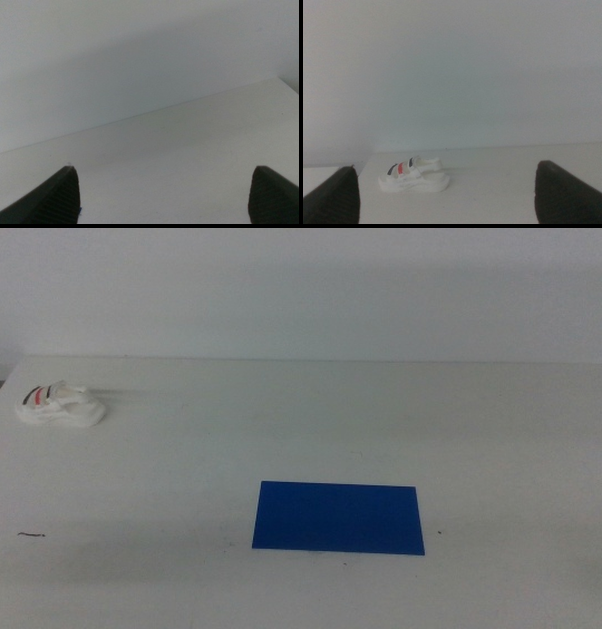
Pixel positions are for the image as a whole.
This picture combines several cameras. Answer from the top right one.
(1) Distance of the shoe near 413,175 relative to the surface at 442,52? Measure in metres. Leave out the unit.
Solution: 0.257
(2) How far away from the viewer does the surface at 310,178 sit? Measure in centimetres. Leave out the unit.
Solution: 58.1
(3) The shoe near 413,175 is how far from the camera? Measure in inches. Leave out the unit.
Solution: 19.6
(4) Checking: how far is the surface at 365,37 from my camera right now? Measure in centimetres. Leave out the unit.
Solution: 59.3
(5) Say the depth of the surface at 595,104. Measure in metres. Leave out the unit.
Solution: 0.632
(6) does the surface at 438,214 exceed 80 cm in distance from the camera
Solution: no
